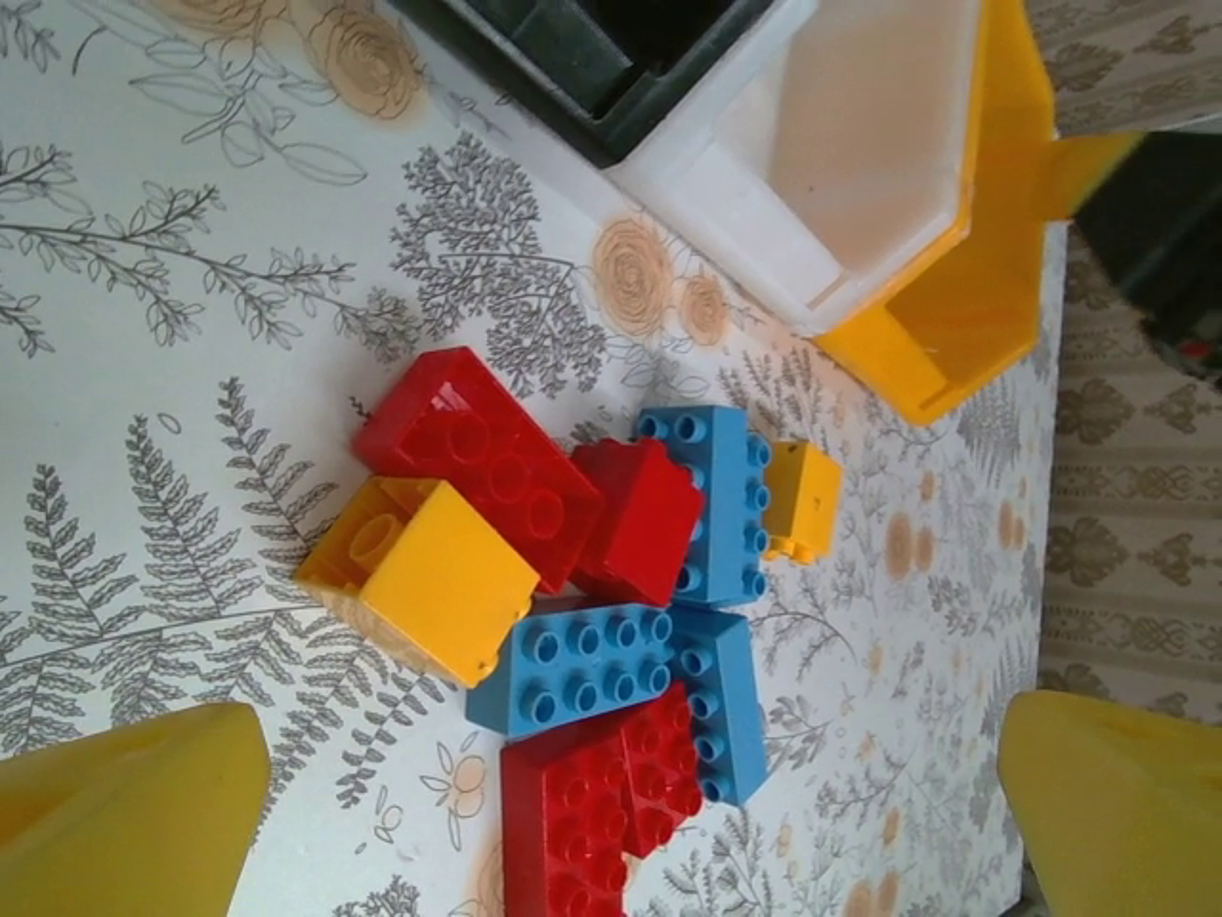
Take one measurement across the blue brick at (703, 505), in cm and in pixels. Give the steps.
True size: about 6.4 cm
Opposite edges: (703, 407), (703, 606)
Size in the image = 606 - 407 = 199 px
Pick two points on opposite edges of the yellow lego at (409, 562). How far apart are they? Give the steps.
True size: about 4.9 cm
Opposite edges: (344, 512), (505, 637)
Size in the image = sqrt((505 - 344)^2 + (637 - 512)^2) = 204 px
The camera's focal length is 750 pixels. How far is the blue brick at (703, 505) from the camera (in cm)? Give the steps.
Distance = focal length * true size / size in the image = 750 * 6.4 / 199 = 24.1 cm
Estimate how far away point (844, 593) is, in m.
0.380
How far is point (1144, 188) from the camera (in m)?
0.258
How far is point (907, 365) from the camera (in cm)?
33.4
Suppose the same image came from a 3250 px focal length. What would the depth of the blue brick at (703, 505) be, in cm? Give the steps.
Distance = focal length * true size / size in the image = 3250 * 6.4 / 199 = 104.5 cm
